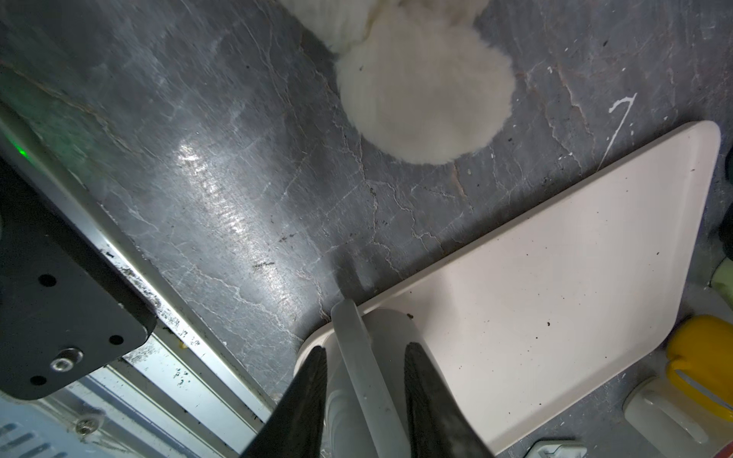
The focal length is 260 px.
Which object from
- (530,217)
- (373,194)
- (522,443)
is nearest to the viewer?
(373,194)

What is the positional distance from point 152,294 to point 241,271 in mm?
46

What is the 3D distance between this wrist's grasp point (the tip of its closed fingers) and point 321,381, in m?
0.016

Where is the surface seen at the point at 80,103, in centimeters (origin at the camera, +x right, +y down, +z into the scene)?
(-11.9, -4.4, 10.6)

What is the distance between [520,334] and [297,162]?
25.0 centimetres

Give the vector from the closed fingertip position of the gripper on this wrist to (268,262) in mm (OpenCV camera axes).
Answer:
(-57, -26, 58)

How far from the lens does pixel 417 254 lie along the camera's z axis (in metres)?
0.180

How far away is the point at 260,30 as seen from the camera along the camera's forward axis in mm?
114

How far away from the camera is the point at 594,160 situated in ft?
0.650

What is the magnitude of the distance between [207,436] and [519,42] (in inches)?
12.42

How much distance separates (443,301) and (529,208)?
93mm

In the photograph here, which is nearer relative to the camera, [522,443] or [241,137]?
[241,137]

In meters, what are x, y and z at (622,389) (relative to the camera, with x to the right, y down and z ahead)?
(0.368, 0.232, 0.368)

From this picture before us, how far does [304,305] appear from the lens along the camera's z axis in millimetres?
168

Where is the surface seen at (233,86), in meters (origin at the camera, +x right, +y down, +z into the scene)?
(-0.062, -0.057, 0.119)

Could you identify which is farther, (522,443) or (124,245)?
(522,443)

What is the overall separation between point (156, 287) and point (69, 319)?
0.131 ft

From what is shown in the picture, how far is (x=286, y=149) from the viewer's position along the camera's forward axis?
0.439ft

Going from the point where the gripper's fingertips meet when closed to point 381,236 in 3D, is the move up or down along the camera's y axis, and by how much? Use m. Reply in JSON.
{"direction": "up", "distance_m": 0.039}

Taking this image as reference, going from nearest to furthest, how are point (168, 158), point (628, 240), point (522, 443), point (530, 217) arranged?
point (168, 158), point (530, 217), point (628, 240), point (522, 443)

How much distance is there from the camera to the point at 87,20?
99 millimetres

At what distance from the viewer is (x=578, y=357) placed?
0.290 m

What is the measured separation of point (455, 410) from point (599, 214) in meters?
0.237

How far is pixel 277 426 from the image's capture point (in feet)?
0.206

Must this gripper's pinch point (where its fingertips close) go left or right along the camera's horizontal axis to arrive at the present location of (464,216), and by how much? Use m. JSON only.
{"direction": "right", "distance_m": 0.070}

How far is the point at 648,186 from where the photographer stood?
22.3 cm

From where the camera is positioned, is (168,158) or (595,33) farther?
(595,33)
